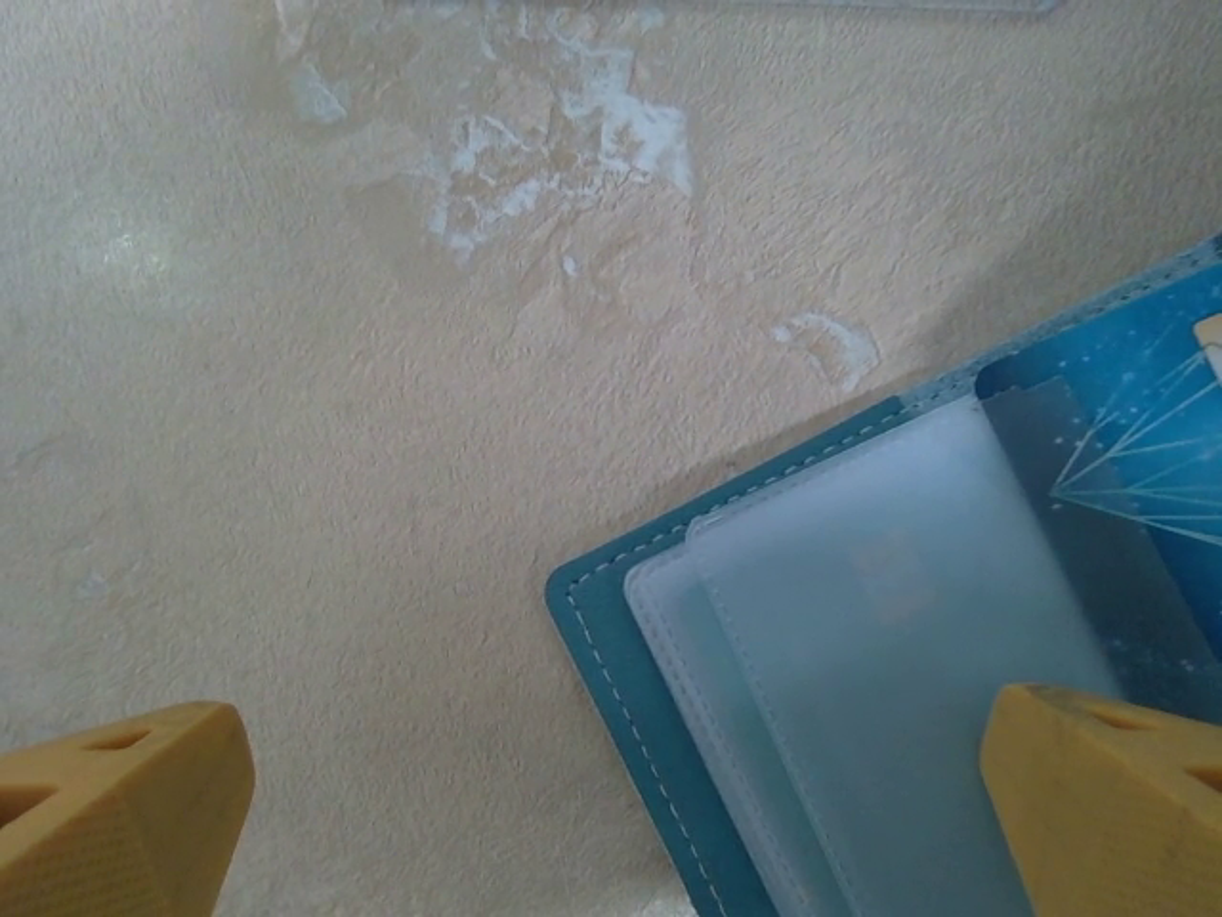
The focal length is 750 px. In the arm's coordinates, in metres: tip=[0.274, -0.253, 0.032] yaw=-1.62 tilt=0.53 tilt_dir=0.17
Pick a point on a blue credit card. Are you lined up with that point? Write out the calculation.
Blue credit card: pixel (1146, 440)
Where the gripper would land: (620, 700)
Error right in the image ≈ 0.069 m
Error up in the image ≈ 0.036 m
Image right, in the arm's axes = (cos(yaw), sin(yaw)) = (cos(-1.62), sin(-1.62)) = (-0.049, -0.999)
Image up, in the arm's axes = (-sin(yaw), cos(yaw)) = (0.999, -0.049)
Move = error right · image right + error up · image up = 0.069 · (-0.049, -0.999) + 0.036 · (0.999, -0.049) = (0.033, -0.071) m
Target = tip + move = (0.274, -0.253) + (0.033, -0.071) = (0.307, -0.324) m
Length of the move = √(0.033² + (-0.071)²) = 0.078 m
Lined up (within 0.02 m)? 0.078 ≥ 0.02, so no
